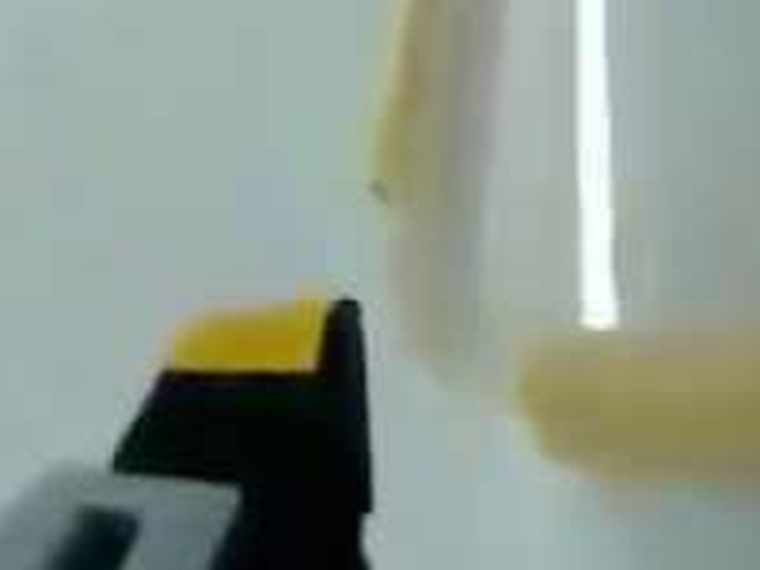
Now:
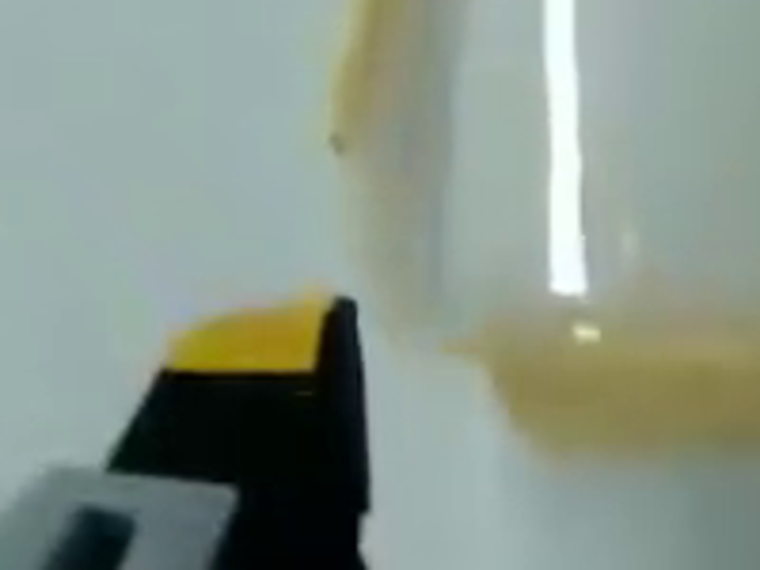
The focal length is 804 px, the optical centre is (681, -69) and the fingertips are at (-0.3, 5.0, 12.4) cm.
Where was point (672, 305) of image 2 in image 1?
[686, 335]
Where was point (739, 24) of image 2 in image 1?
[753, 78]
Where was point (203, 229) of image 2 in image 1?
[241, 266]
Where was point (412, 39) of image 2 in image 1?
[446, 94]
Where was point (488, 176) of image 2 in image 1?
[519, 219]
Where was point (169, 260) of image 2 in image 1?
[206, 293]
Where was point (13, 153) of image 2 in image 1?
[48, 189]
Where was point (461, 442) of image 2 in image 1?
[485, 464]
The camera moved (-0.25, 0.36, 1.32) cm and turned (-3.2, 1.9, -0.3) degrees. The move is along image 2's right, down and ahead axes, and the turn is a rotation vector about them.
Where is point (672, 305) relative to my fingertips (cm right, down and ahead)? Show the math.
In image 1: (686, 335)
Lens distortion: too large to triangulate
Estimated depth: about 13.7 cm
Right of the camera: about -0.2 cm
Down from the camera: about 6.9 cm
From the fingertips = (right, down, depth) - fingertips = (-0.2, 6.9, 13.7) - (-0.3, 5.0, 12.4) = (0.1, 1.9, 1.3) cm
Between the fingers? no
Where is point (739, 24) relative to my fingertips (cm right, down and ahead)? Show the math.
In image 1: (753, 78)
Lens distortion: too large to triangulate
Estimated depth: about 16.4 cm
Right of the camera = (x - centre x) * depth / focal length = (739 - 681) * 16.4 / 804 = 1.2 cm
Down from the camera = (y - centre y) * depth / focal length = (24 - (-69)) * 16.4 / 804 = 1.9 cm
From the fingertips = (right, down, depth) - fingertips = (1.2, 1.9, 16.4) - (-0.3, 5.0, 12.4) = (1.5, -3.1, 4.0) cm
Between the fingers? no
